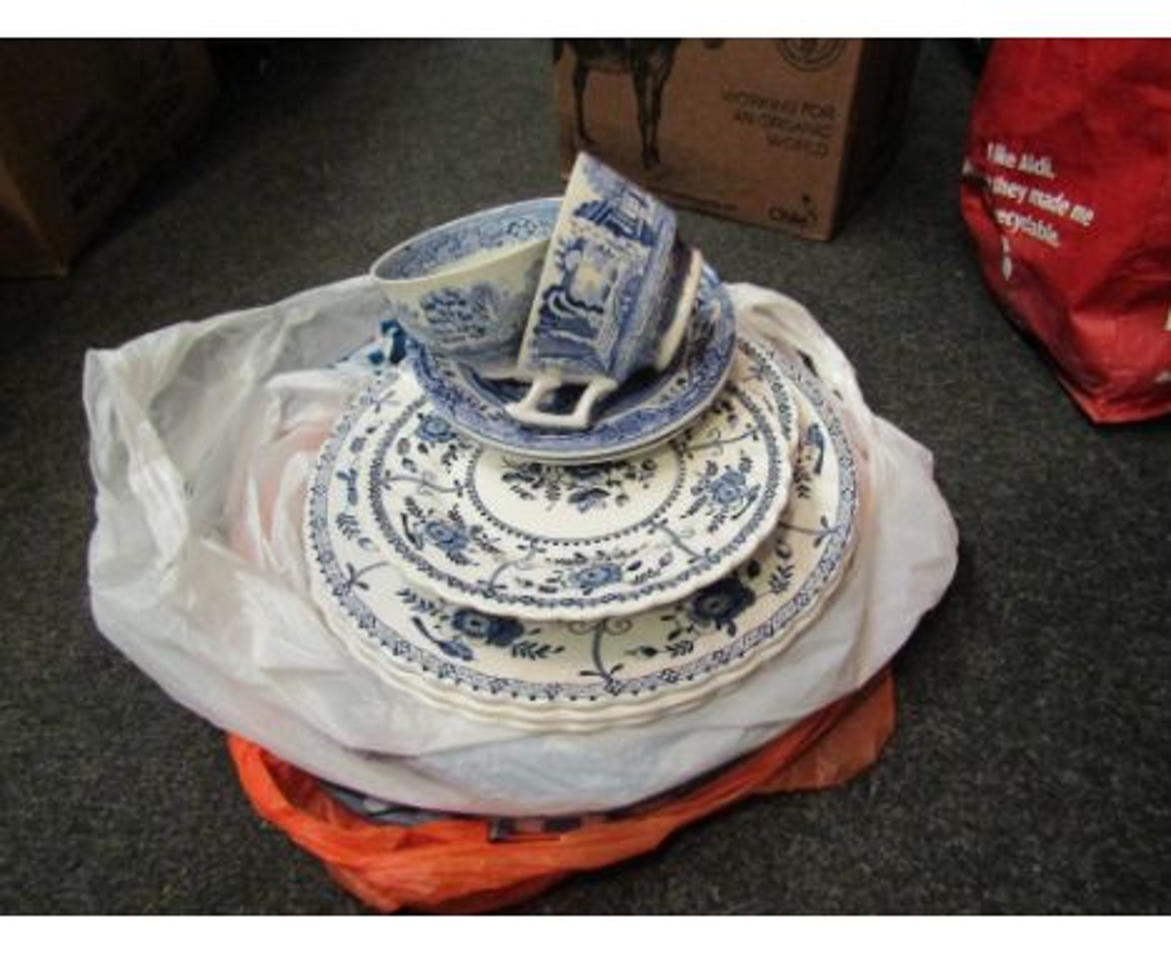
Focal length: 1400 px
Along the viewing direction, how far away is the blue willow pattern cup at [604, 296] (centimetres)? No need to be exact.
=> 60 cm
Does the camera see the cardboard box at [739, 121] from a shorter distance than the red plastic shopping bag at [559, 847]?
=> Nope
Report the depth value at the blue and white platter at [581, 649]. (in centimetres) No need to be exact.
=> 60 cm
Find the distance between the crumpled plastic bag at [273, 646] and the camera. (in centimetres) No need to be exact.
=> 62 cm
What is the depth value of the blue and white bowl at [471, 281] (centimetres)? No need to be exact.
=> 58 cm
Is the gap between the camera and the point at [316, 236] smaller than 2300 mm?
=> Yep
